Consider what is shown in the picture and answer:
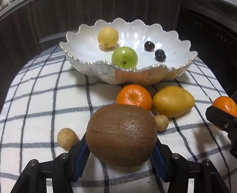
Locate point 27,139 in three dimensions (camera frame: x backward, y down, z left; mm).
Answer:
(-123, 62, 140)

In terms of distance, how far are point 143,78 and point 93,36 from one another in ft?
0.727

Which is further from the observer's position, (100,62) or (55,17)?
(55,17)

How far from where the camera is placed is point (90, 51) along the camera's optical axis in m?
0.264

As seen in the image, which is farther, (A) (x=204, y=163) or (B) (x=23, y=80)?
(B) (x=23, y=80)

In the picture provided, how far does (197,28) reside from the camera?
0.452 metres

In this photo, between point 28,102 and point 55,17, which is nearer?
point 28,102

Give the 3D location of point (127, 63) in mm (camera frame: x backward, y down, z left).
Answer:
(-189, -57, -15)

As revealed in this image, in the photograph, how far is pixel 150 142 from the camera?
76 mm

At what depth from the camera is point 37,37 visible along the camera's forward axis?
1.892ft

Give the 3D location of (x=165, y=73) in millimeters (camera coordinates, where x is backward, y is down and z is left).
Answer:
(-141, -32, -62)

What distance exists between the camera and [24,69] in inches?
9.80

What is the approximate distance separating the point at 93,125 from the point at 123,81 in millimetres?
90

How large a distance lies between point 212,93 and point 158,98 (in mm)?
175

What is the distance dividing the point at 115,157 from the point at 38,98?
0.606 feet

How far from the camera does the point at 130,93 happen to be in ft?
0.460

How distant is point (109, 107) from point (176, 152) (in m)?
0.109

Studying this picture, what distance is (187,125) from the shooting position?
0.493 ft

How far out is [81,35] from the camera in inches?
10.01

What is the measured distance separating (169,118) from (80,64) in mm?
151

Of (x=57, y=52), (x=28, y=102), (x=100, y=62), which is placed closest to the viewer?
(x=100, y=62)

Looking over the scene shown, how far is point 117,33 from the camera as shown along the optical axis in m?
0.257

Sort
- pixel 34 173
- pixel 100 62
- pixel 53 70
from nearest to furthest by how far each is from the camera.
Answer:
pixel 34 173 → pixel 100 62 → pixel 53 70
